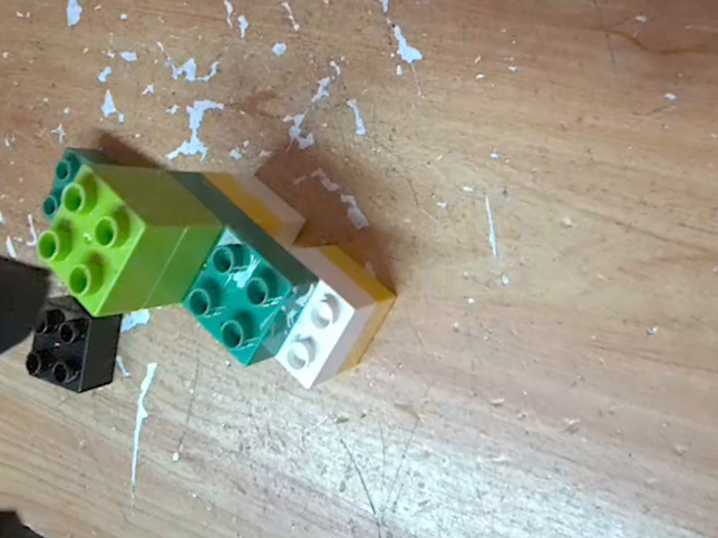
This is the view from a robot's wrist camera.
(1) Quick one: the surface at (515, 407) nearer the lens than the surface at (40, 226)? Yes or no?
Solution: Yes.
(2) Quick one: the surface at (601, 449) nearer the lens than the surface at (84, 392)? Yes or no?
Solution: Yes.
(3) Quick one: the surface at (466, 526) nearer the lens than the surface at (110, 530)? Yes or no?
Solution: Yes.
(4) What's the distance to the surface at (241, 467) from the camera position? Answer in a sentence.
Solution: Along the camera's viewing axis, the surface at (241, 467) is 32.9 centimeters out.
(5) What's the straight distance from the surface at (601, 449) over to the surface at (110, 530)? Answer in a sentence.
Solution: The distance from the surface at (601, 449) to the surface at (110, 530) is 21.8 centimeters.
(6) How far is the surface at (241, 467) located from the surface at (466, 526)? Answer in a sentence.
Solution: As the crow flies, the surface at (241, 467) to the surface at (466, 526) is 9.6 centimeters.
(7) how far between the surface at (84, 392) and the surface at (515, 407)
Answer in a sentence.
Solution: The vector from the surface at (84, 392) to the surface at (515, 407) has a length of 20.1 centimeters.
